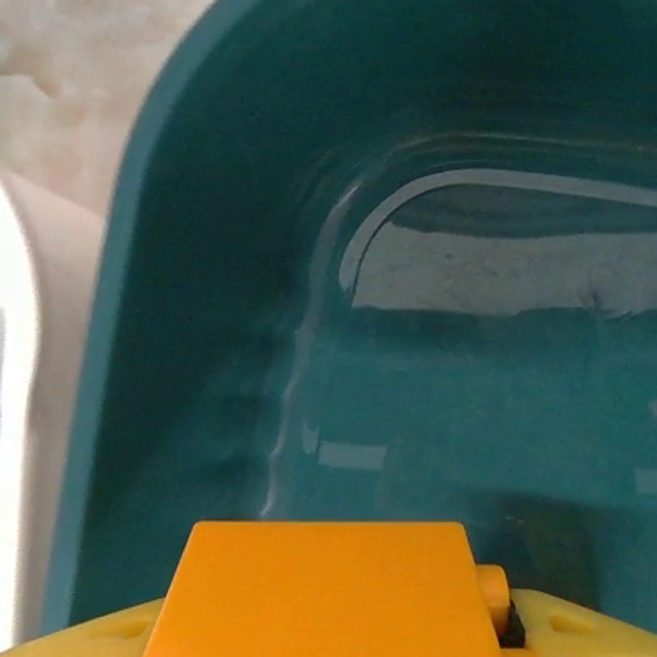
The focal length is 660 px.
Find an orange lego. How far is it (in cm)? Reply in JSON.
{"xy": [315, 616], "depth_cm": 7.3}
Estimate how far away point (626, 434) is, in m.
0.146
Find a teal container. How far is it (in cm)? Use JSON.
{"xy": [473, 310], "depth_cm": 15.4}
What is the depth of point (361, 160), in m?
0.154
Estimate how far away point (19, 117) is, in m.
0.190
